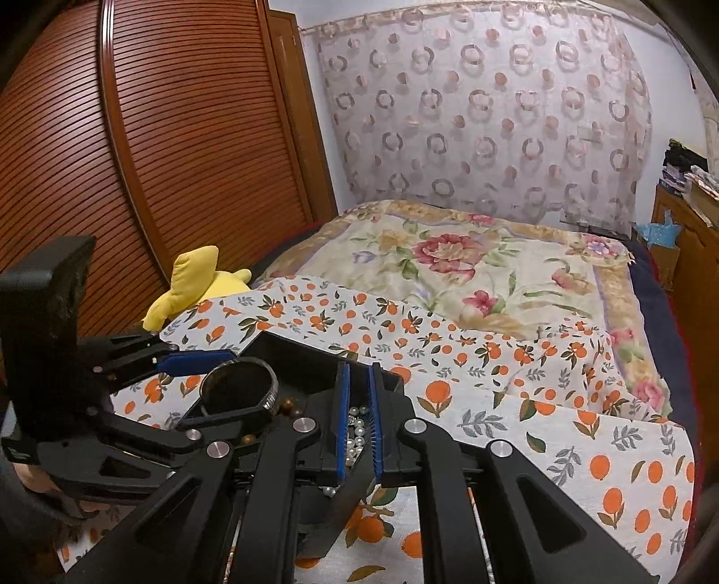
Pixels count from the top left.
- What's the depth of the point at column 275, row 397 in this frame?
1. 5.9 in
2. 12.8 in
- 1
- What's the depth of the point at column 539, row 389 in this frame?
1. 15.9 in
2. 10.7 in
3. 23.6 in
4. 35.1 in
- 1
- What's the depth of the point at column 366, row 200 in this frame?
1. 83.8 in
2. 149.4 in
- 1
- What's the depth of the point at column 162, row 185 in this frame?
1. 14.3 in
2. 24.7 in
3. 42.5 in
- 2
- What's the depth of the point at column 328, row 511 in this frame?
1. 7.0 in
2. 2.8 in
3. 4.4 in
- 3
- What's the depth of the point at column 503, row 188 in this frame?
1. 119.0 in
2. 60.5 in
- 2
